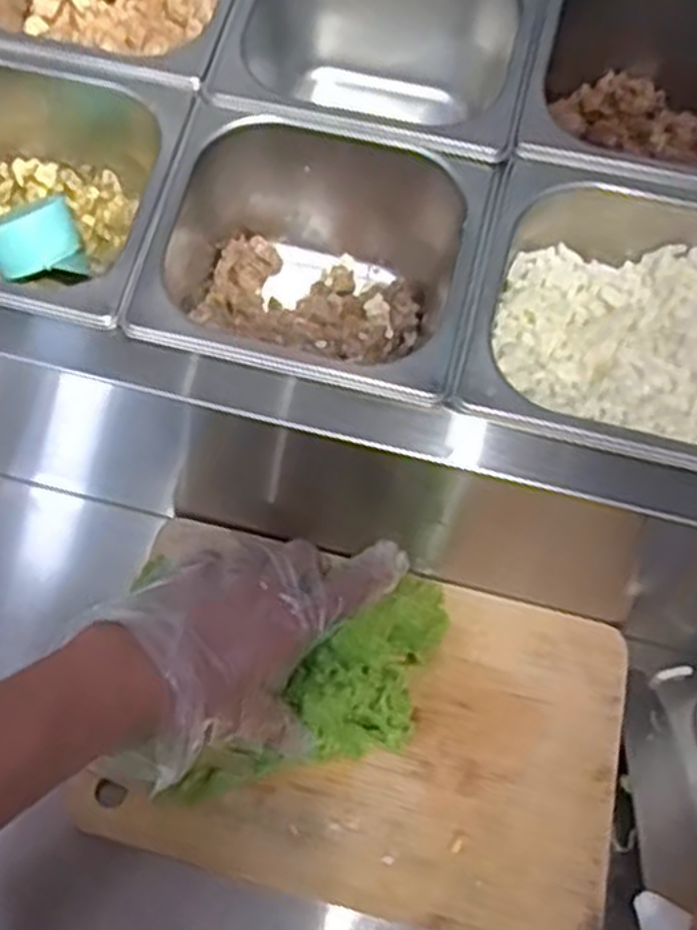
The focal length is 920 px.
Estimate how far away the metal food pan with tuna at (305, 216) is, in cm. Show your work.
Endpoints: (158, 216), (467, 292)
Physical size ≈ 18.5 cm
Apparent size = √((467 − 158)² + (292 − 216)²) = 318 px
Depth = focal length × physical size / apparent size = 920 × 18.5 / 318 = 53.5 cm
